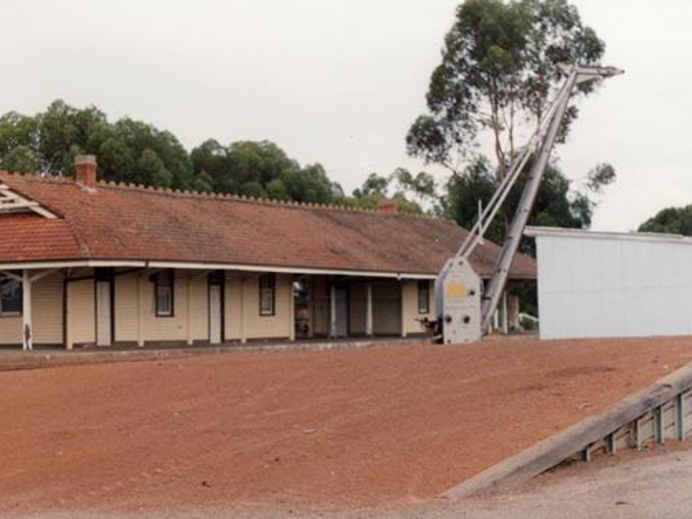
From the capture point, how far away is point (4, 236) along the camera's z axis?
3101 centimetres

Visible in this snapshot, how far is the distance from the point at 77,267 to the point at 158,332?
146 inches

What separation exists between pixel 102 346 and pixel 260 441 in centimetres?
1918

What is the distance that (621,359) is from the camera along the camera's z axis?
15.6m

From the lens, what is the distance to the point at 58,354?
25.6 metres

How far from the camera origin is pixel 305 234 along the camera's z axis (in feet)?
130

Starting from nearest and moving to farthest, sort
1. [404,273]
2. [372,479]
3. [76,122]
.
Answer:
[372,479], [404,273], [76,122]

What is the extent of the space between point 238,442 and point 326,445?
0.90m

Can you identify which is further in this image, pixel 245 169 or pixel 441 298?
pixel 245 169

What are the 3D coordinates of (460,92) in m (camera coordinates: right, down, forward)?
(5.51, -8.04, 60.52)

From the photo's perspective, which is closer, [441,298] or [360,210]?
[441,298]

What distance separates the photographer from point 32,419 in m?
13.8

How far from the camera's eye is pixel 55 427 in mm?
13297

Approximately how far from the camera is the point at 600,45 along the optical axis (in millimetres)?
59328

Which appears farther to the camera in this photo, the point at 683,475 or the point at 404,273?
the point at 404,273

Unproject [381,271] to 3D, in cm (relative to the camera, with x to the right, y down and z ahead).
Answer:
(108, 36, 3886)

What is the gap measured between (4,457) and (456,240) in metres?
37.5

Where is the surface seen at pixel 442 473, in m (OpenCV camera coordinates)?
(0.86, 1.90, 11.11)

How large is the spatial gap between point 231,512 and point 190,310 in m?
23.9

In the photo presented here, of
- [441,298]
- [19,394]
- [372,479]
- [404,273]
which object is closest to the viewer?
[372,479]

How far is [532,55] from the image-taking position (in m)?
59.3

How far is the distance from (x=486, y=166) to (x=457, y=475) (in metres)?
50.8

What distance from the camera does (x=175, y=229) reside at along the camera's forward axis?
111 ft
